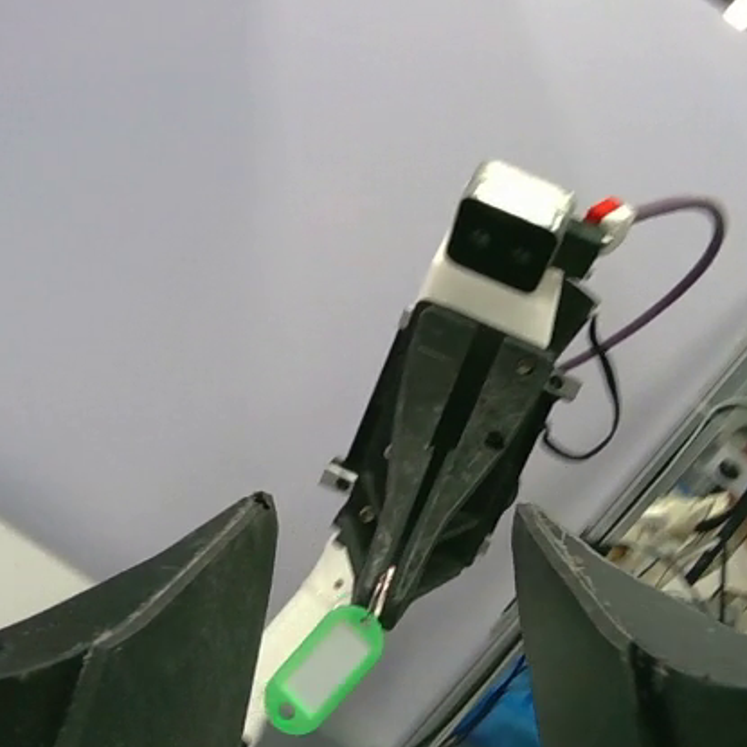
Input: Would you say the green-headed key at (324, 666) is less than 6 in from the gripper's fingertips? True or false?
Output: true
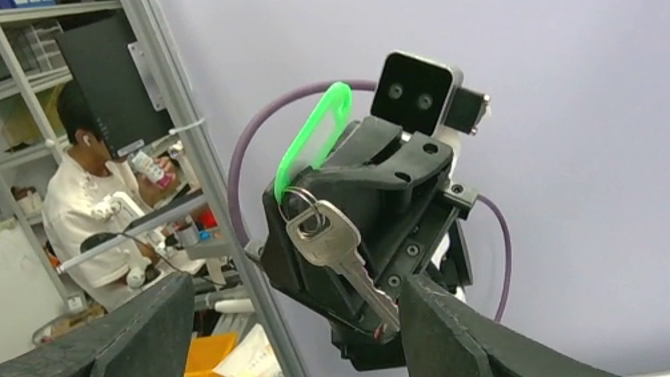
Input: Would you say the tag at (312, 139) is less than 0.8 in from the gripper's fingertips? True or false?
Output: false
